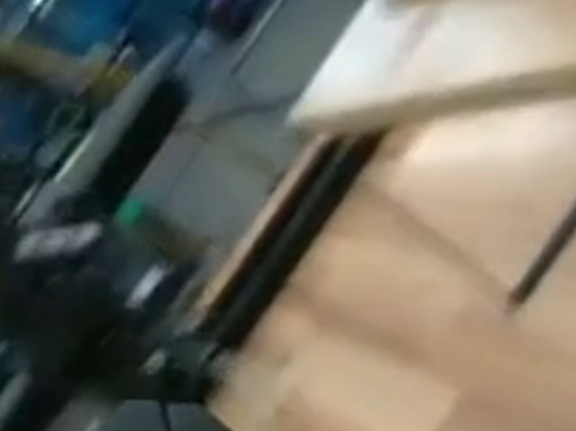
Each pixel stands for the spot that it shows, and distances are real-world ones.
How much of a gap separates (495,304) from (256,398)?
0.744 feet

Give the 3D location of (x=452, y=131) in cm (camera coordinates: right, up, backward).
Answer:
(11.0, 5.7, -69.0)

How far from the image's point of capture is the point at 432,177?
665mm

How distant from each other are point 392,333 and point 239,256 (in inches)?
12.76

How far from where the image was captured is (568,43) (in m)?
0.246

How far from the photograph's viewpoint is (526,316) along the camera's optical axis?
1.539 feet

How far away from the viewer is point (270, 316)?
29.60 inches

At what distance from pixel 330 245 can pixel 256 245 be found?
0.104m

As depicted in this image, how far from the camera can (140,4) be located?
5125mm

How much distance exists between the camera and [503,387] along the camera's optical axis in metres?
0.445

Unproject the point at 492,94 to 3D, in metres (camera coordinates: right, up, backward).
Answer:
(0.055, 0.033, -0.283)

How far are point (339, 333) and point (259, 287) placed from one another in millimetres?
152

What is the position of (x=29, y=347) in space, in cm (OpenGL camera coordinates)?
(-19.5, -10.0, -67.6)

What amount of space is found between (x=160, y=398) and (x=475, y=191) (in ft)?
0.976

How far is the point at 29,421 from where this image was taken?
1090 mm

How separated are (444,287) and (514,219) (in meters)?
0.053

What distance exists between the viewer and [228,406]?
0.700 metres

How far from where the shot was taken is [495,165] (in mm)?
602
